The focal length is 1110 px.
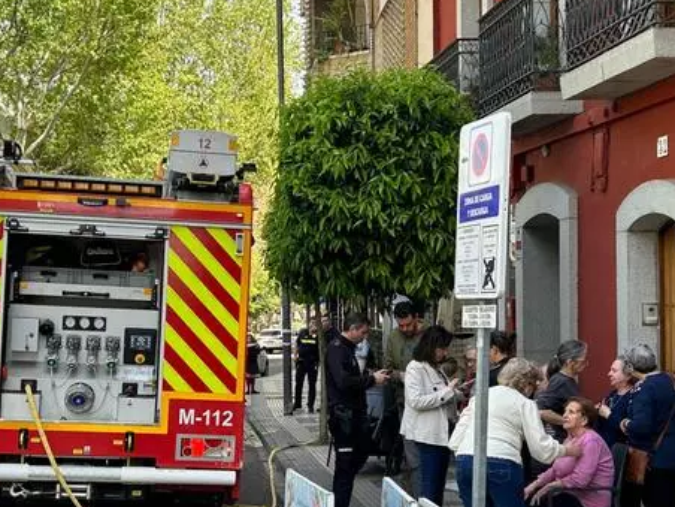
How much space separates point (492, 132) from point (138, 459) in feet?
14.1

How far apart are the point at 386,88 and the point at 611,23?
2984 millimetres

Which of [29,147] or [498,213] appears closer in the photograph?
[498,213]

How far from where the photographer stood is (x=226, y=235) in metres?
8.44

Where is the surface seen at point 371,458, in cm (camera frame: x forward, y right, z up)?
(1348, 41, -249)

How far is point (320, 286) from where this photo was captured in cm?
1132

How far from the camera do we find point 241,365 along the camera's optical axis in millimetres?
8421

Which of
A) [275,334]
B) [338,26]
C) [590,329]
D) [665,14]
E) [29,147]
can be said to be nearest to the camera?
[665,14]

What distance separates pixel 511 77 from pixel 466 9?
3.74 m

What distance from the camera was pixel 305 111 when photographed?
1126 centimetres

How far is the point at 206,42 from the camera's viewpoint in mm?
41727

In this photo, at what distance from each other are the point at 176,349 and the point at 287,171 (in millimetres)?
3362

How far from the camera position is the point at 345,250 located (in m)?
11.1

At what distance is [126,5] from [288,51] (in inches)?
483

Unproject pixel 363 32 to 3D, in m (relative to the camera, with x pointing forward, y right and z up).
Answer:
(24.85, 0.57, 4.87)

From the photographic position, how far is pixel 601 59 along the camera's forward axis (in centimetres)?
870

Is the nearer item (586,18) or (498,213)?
(498,213)

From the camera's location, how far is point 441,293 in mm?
11557

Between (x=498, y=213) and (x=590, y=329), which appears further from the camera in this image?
(x=590, y=329)

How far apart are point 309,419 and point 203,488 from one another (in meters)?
10.9

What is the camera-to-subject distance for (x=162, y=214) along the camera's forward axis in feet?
27.4

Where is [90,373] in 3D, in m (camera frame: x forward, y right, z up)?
(8.59, -1.93, -0.93)

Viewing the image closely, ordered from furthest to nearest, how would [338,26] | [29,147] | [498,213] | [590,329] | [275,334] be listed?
1. [275,334]
2. [29,147]
3. [338,26]
4. [590,329]
5. [498,213]
